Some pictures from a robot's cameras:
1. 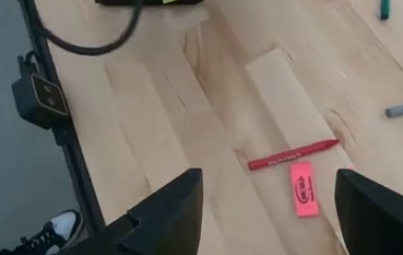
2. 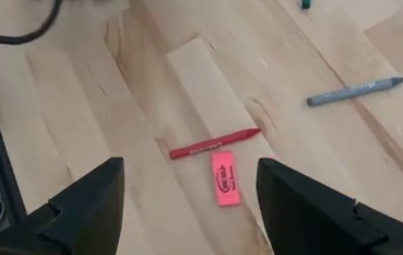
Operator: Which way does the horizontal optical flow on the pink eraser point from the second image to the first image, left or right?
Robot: right
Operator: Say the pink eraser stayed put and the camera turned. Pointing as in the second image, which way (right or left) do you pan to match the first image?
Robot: left
